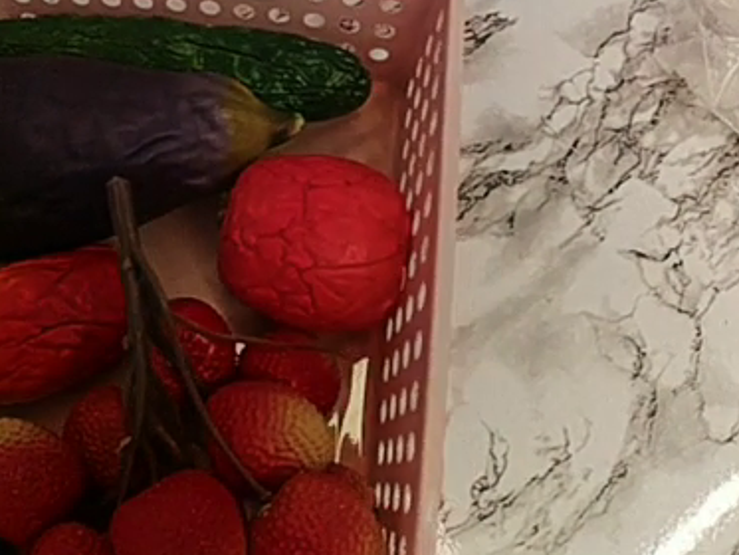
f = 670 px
Question: between pixel (363,391) and pixel (48,363) which is further from camera
Answer: pixel (363,391)

Question: If I'm looking through this camera, how far away is pixel (391,534) (inches)? Roughly is fine. Leave out the unit.
Answer: 8

Question: Is pixel (256,175) further away from the camera than pixel (377,123)?
Answer: No.

Question: Of pixel (349,100) and pixel (720,203), which has the smaller depth?
Answer: pixel (349,100)

